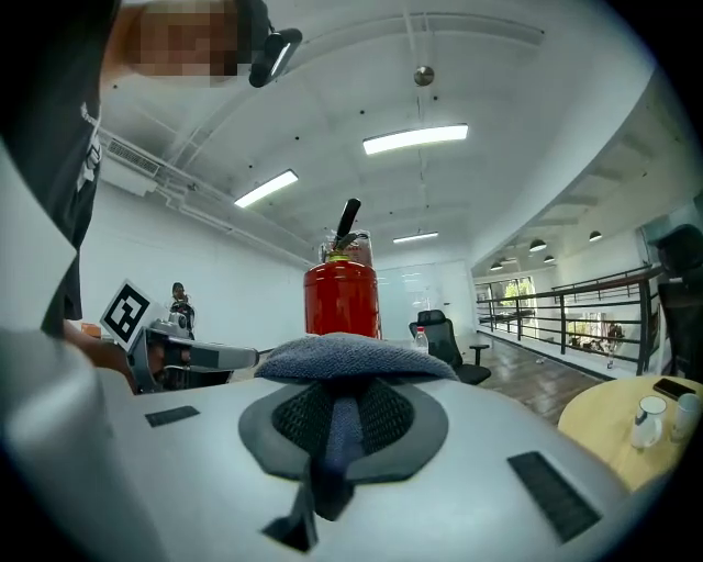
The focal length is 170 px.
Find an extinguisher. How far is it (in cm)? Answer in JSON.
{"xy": [343, 295], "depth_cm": 22.5}
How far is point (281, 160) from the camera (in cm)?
250.4
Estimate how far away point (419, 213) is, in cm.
433.3
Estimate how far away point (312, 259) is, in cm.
573.1
